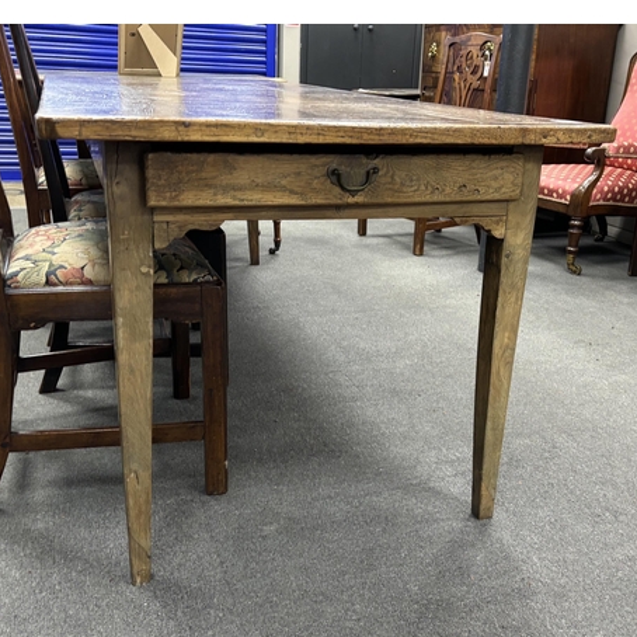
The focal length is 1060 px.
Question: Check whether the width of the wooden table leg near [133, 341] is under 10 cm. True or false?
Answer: true

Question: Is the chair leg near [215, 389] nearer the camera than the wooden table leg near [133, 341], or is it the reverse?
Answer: wooden table leg

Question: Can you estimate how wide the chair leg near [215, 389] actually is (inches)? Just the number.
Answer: 1.8

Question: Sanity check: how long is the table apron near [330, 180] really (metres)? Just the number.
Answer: 0.626

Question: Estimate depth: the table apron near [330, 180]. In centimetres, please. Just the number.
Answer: 178.5

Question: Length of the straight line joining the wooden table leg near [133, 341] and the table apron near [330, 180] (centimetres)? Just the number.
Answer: 43.8

